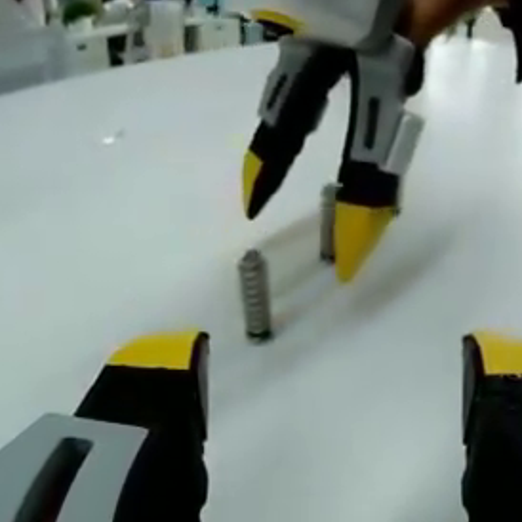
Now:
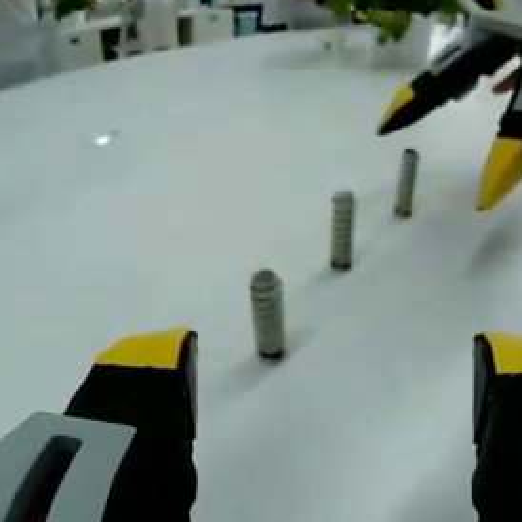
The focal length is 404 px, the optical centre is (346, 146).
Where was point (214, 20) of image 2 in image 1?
[220, 28]
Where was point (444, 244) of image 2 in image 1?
[431, 240]
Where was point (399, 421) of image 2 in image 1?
[376, 402]
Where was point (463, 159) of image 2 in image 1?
[456, 162]
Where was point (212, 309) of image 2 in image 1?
[205, 294]
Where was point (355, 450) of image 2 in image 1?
[332, 427]
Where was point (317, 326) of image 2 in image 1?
[303, 312]
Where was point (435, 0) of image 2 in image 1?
hidden
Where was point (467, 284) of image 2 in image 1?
[451, 277]
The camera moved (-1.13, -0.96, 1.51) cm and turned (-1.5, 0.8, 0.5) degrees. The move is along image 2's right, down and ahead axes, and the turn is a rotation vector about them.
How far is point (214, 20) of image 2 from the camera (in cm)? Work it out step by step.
In image 1: (220, 28)
Lens distortion: too large to triangulate
Depth ~ 313.5 cm
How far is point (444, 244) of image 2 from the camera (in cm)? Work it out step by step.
In image 1: (431, 240)
Lens distortion: small
Corrected for the turn = (431, 240) rotated by (1.5, -0.8, -0.5) degrees = (425, 228)
Shift in x = 425 - 444 = -19 px
Pixels from centre = 425 - 346 = 79 px
Depth = (focal length * move right - pixels from centre * move ahead) / shift = (404 * (-1.13) - 79 * 1.51) / (-19) = (-456.52 - 119.29) / (-19) = -575.81 / (-19) = 30.3 cm
